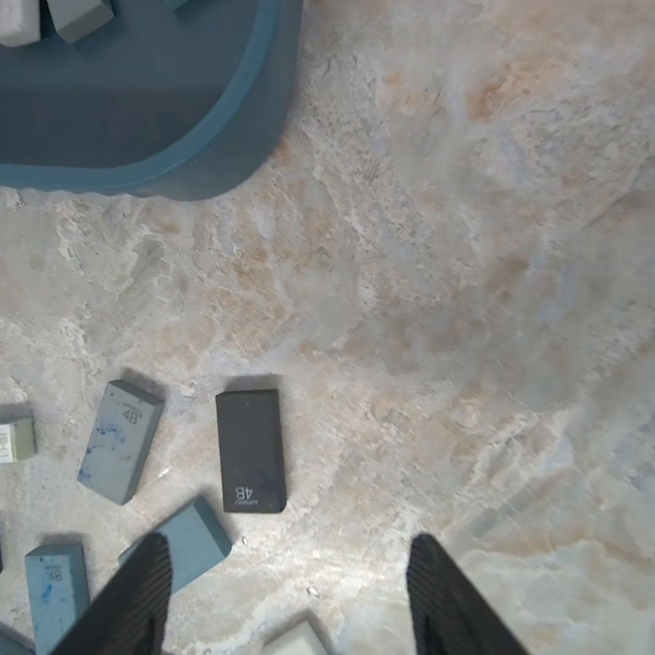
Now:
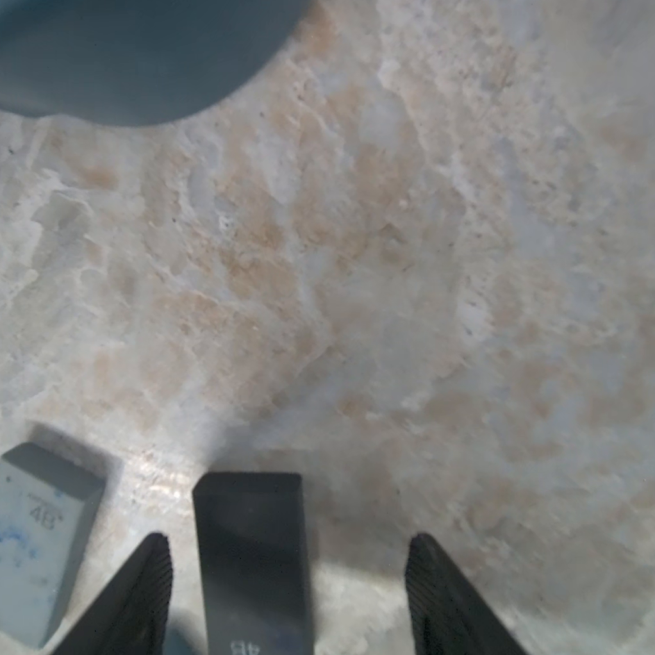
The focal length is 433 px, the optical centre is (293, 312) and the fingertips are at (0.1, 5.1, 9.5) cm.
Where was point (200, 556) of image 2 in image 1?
[219, 443]
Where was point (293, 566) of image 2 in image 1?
[273, 441]
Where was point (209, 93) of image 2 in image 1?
[230, 184]
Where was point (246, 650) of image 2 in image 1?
[244, 492]
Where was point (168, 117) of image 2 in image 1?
[209, 196]
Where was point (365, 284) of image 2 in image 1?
[310, 279]
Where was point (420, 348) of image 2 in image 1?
[340, 312]
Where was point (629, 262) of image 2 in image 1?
[442, 262]
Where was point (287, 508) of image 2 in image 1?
[268, 402]
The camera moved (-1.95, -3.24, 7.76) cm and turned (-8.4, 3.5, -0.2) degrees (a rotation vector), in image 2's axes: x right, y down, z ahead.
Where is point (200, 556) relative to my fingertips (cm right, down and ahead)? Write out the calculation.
Match in image 1: (219, 443)
Lens distortion: small
Corrected for the turn = (219, 443) rotated by (8.4, -3.5, 0.2) degrees = (194, 377)
Disparity in y = 377 − 556 = -179 px
Pixels from centre = 377 − 312 = 65 px
Depth = (focal length × move down − pixels from centre × move ahead) / disparity = (433 × (-3.24) − 65 × 7.76) / (-179) = (-1402.92 − 504.4) / (-179) = -1907.32 / (-179) = 10.7 cm
Right of the camera ≈ -2.2 cm
Down from the camera ≈ 5.7 cm
From the fingertips = (right, down, depth) − fingertips = (-2.2, 5.7, 10.7) − (0.1, 5.1, 9.5) = (-2.3, 0.6, 1.2) cm
Is that point where the fingertips would close? maybe
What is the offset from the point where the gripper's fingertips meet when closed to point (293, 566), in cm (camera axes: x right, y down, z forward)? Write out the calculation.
Match in image 1: (273, 441)
Lens distortion: small
Corrected for the turn = (273, 441) rotated by (8.4, -3.5, 0.2) degrees = (247, 375)
Disparity in y = 375 − 566 = -191 px
Pixels from centre = 375 − 312 = 63 px
Depth = (focal length × move down − pixels from centre × move ahead) / disparity = (433 × (-3.24) − 63 × 7.76) / (-191) = (-1402.92 − 488.88) / (-191) = -1891.8 / (-191) = 9.9 cm
Right of the camera ≈ 0.0 cm
Down from the camera ≈ 5.4 cm
From the fingertips = (right, down, depth) − fingertips = (0.0, 5.4, 9.9) − (0.1, 5.1, 9.5) = (-0.1, 0.3, 0.4) cm
Is that point where the fingertips would close? yes
